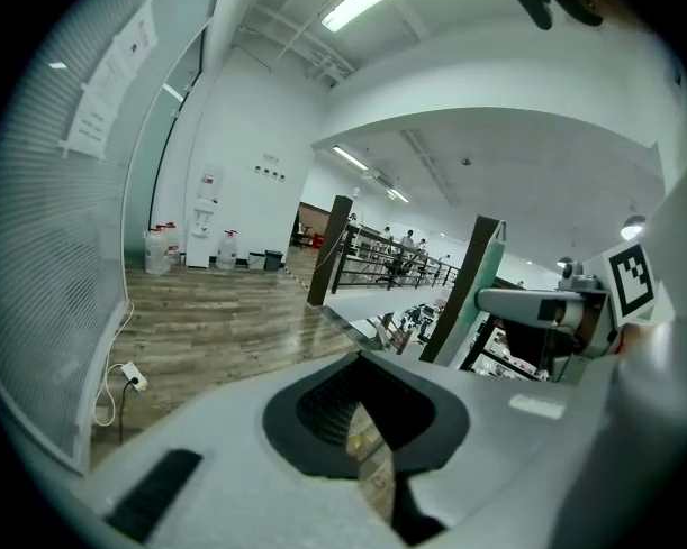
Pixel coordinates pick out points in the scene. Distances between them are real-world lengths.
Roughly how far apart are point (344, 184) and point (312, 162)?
3.108 m

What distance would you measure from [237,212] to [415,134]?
3.859 meters

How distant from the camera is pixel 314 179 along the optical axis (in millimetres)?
4684

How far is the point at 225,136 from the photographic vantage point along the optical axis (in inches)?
62.59

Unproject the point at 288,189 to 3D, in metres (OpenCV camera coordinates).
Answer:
(-0.893, -1.361, 2.489)

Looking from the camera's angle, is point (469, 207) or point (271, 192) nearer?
point (271, 192)

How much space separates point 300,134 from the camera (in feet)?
7.140

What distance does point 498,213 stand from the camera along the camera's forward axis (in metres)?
3.921

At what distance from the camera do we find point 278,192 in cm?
240.3

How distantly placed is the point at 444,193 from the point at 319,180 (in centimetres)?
410.4

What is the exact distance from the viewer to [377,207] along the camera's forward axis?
6.367 metres

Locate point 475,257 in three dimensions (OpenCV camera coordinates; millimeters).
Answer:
(746, -94, 809)

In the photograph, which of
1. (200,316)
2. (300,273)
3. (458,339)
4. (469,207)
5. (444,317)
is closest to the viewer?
(458,339)

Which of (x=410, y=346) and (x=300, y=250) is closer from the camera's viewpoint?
(x=300, y=250)

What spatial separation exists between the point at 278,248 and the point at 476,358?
2.901 m

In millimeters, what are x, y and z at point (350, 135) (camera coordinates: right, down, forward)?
(64, -1779, 1793)

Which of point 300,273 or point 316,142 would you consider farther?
point 300,273

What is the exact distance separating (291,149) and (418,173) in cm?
397.9

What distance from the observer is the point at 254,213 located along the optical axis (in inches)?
90.39

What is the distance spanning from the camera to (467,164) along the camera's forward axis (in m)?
2.343

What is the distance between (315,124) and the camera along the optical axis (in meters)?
2.214

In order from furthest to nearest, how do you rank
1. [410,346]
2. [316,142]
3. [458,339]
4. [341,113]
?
[410,346] → [316,142] → [341,113] → [458,339]

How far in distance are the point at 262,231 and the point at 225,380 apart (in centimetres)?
220.0
